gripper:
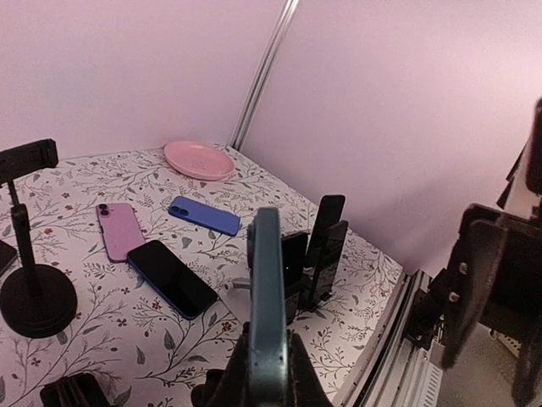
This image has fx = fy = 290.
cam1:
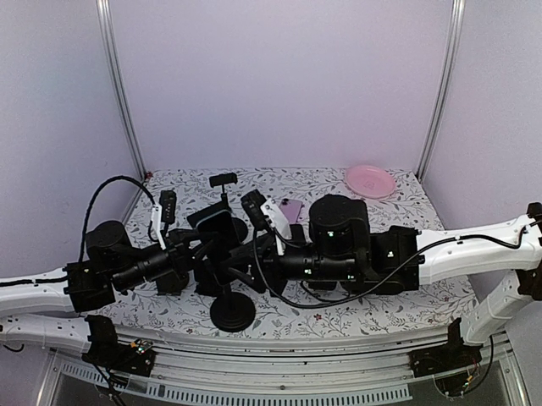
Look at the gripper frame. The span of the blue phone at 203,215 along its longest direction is 0.15 m.
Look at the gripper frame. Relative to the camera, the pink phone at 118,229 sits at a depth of 0.45 m.
